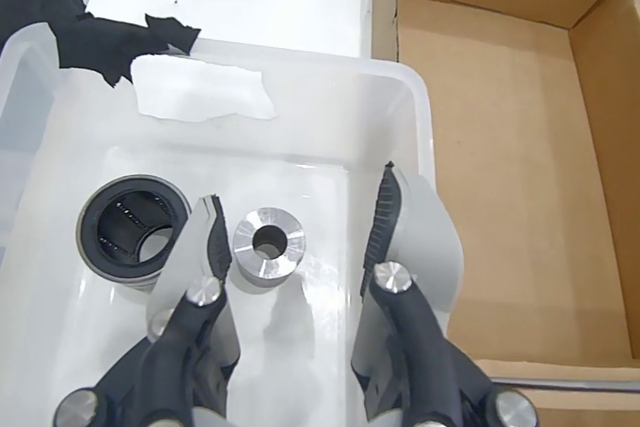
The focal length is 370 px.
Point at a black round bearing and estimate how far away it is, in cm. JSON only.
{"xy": [123, 234], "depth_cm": 20.1}
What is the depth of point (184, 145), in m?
0.258
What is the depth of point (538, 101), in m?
0.320
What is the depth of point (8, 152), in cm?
16.3
